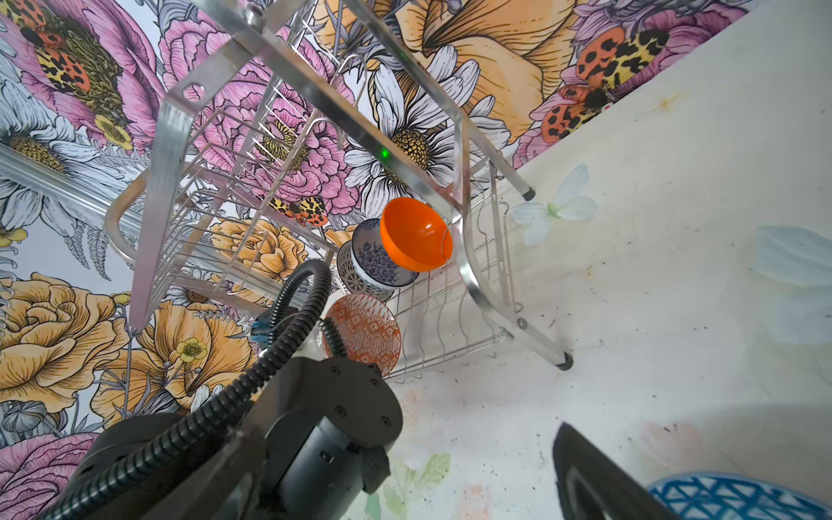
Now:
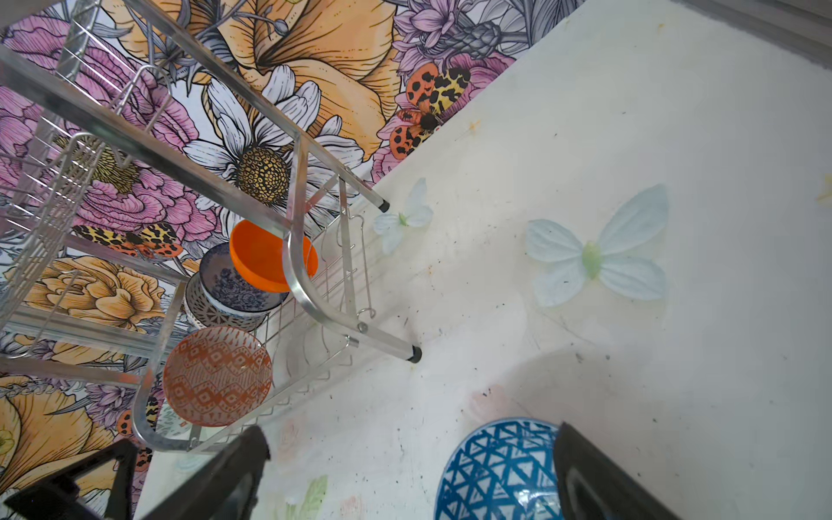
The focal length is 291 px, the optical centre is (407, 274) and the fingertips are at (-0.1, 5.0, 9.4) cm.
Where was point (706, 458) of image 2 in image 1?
out of view
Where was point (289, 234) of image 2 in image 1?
[460, 219]
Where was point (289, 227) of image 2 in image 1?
[459, 212]
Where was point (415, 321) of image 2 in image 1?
[565, 325]
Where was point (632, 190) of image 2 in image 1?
out of view
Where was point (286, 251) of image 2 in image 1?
[456, 237]
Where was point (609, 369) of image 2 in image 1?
out of view
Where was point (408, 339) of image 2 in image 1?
[559, 343]
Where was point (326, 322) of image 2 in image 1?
[489, 312]
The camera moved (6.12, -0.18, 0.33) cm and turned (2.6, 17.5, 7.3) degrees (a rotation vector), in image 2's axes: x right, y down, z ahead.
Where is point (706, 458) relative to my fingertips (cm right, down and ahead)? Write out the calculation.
Same point in image 1: out of view, so can't triangulate
Depth ≈ 15.6 cm
Right of the camera ≈ 16.1 cm
Down from the camera ≈ 9.2 cm
From the fingertips = (right, down, depth) - fingertips = (16.1, 9.2, 15.6) - (-0.1, 5.0, 9.4) = (16.2, 4.2, 6.2) cm
If I closed now, would that point be between the fingertips? no
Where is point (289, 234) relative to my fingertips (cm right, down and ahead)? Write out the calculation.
Same point in image 1: (460, 219)
Lens distortion: small
Corrected for the turn = (460, 219) rotated by (-2.6, -17.5, -7.3) degrees = (364, 232)
Disparity in x = 364 - 289 = 75 px
Pixels from centre = 364 - 407 = -43 px
Depth = (focal length × move right - pixels from centre × move ahead) / disparity = (291 × 6.12 - (-43) × 0.33) / 75 = (1780.92 - (-14.19)) / 75 = 1795.11 / 75 = 23.9 cm
Right of the camera ≈ -9.7 cm
Down from the camera ≈ -3.1 cm
From the fingertips = (right, down, depth) - fingertips = (-9.7, -3.1, 23.9) - (-0.1, 5.0, 9.4) = (-9.6, -8.1, 14.5) cm
If I closed now, would that point be between the fingertips? no
